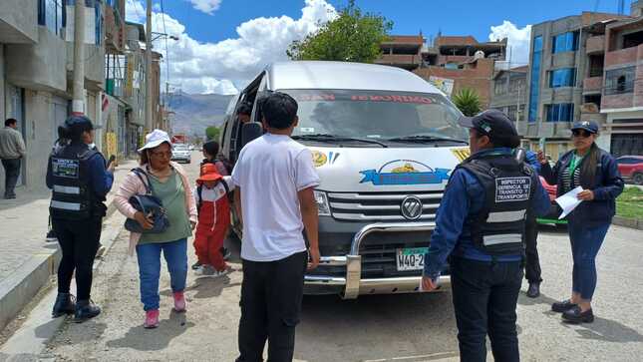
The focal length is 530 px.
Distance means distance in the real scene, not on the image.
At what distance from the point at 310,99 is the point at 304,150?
227 cm

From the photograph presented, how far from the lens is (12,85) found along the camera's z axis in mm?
12852

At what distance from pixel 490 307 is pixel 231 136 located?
5.25m

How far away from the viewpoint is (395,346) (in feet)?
13.6

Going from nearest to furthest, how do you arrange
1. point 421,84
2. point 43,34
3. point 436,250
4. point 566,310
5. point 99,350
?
point 436,250 < point 99,350 < point 566,310 < point 421,84 < point 43,34

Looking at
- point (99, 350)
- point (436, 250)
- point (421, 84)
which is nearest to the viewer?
point (436, 250)

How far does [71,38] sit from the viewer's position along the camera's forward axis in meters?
12.3

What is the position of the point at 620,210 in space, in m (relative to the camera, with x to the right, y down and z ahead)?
(7.51, 0.75, 13.22)

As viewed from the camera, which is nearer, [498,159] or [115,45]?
[498,159]

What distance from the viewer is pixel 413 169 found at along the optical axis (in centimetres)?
432

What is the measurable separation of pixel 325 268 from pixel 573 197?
2242 millimetres

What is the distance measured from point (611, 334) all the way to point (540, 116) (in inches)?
1863

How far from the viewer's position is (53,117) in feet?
55.9

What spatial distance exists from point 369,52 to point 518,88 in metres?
32.1

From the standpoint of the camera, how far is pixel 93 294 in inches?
211

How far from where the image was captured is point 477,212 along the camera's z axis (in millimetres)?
2969

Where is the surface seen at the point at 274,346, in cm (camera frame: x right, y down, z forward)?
(-27, 96, 304)

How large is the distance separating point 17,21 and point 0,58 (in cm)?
197

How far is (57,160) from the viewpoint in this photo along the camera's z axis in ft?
14.3

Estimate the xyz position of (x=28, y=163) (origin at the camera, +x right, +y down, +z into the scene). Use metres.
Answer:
(-7.63, -0.47, 13.71)

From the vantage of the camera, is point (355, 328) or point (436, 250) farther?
point (355, 328)

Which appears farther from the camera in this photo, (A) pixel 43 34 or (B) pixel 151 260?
(A) pixel 43 34

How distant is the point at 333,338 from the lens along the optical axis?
4.31 m
